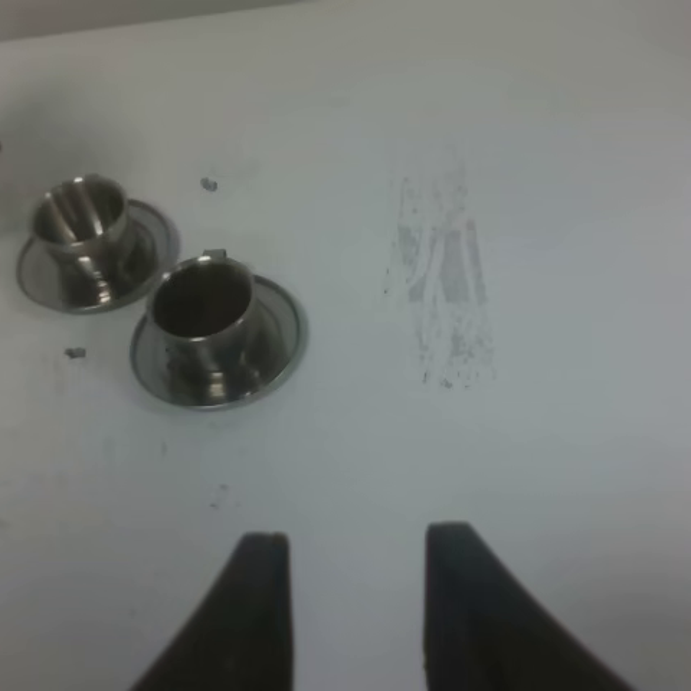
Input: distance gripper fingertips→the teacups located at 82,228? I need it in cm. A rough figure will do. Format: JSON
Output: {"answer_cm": 44}
